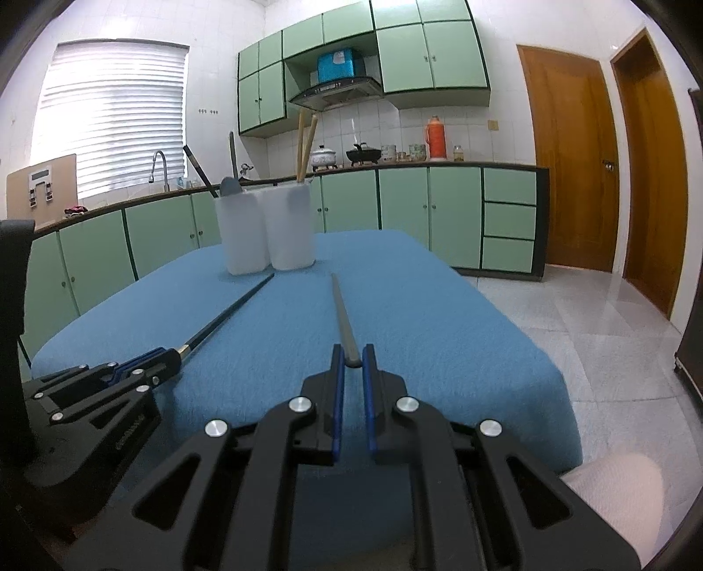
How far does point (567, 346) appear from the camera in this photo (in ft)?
2.870

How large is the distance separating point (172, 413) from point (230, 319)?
12.4cm

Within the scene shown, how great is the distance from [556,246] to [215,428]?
97.88 inches

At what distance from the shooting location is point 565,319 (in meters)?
1.066

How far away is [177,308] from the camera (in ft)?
0.878

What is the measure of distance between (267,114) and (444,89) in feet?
5.087

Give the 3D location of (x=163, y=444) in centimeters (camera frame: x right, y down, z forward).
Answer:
(-10.3, 8.5, 10.1)

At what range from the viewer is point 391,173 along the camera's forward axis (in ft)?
5.585

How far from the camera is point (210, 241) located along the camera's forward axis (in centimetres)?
160.6

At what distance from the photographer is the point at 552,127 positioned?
1.433m

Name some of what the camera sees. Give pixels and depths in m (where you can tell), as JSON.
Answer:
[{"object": "holders", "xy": [271, 228], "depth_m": 0.367}, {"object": "tiled floor", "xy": [592, 316]}, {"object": "grey chopstick", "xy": [342, 316]}, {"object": "black chopstick", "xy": [229, 313], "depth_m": 0.245}]

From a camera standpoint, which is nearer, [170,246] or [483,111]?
[170,246]

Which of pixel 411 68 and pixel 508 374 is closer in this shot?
pixel 508 374

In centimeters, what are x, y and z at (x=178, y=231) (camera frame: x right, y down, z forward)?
(-106.2, -34.7, 137.4)

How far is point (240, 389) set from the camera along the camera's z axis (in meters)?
0.148

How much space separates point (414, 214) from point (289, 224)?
4.994 ft

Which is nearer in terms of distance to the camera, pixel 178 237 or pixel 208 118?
pixel 178 237

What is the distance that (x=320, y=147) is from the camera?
209.4 centimetres
